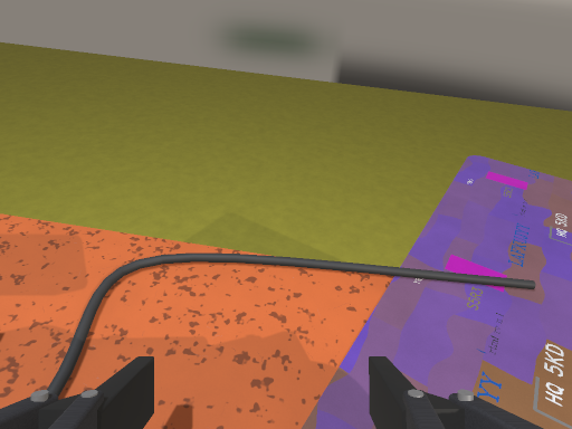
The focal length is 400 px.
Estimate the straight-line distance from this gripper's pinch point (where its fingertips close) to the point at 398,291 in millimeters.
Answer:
135

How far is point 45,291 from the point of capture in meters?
0.241

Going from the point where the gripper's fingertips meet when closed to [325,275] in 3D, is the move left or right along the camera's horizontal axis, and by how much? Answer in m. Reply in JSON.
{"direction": "right", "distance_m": 0.037}

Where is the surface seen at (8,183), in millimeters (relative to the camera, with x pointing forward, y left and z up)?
(2059, 1442, 160)

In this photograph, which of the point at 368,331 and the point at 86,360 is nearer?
the point at 86,360

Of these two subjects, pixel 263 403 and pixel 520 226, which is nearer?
pixel 263 403

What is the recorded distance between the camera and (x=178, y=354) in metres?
0.211

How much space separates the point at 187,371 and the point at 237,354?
27mm

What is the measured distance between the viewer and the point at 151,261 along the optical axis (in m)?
0.263

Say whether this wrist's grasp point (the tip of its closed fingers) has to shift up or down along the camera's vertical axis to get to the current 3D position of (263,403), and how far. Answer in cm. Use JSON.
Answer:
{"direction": "down", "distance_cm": 2.2}

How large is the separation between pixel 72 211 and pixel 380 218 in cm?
153.0

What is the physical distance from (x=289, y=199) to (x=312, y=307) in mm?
1920

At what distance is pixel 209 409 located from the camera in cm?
18.8

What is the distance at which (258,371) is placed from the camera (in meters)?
0.207

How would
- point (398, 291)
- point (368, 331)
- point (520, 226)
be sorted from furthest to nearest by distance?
point (520, 226)
point (398, 291)
point (368, 331)

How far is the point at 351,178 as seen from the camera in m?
2.438

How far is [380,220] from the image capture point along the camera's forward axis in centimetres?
205.9

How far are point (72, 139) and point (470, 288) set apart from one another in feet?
9.216

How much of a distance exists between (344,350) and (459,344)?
0.069m

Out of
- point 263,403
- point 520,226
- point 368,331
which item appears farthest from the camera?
point 520,226

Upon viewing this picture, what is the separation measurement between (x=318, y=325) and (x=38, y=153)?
2.640m

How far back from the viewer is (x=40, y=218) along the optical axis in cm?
183.3

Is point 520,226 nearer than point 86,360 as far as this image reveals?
No

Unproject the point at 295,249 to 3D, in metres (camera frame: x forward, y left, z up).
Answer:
(1.795, -0.043, -0.159)

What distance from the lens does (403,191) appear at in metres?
2.348

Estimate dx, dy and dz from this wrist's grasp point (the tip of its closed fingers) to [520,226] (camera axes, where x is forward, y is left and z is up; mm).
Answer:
(186, -216, 60)

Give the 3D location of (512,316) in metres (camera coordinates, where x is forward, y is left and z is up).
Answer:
(0.255, -0.145, -0.066)
